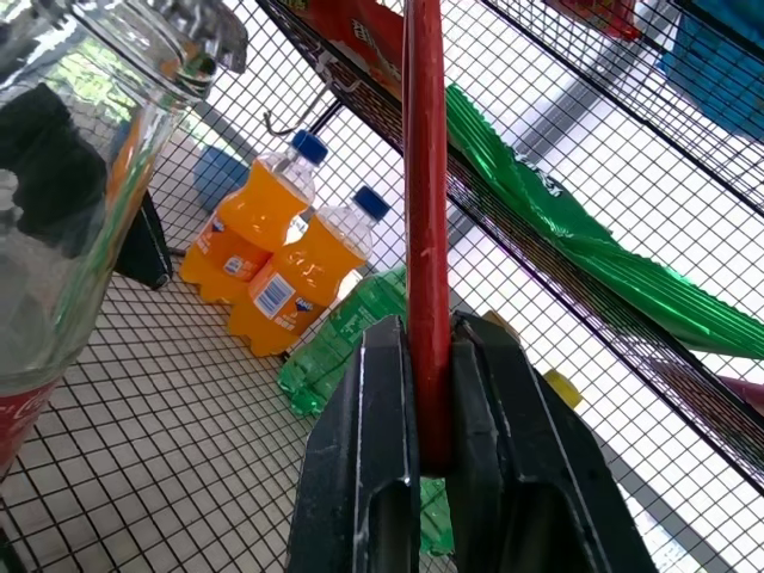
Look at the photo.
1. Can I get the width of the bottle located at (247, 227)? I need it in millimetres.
About 55 millimetres
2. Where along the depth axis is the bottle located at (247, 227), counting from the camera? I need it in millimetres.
About 361 millimetres
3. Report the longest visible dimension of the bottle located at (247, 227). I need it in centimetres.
About 15.0 centimetres
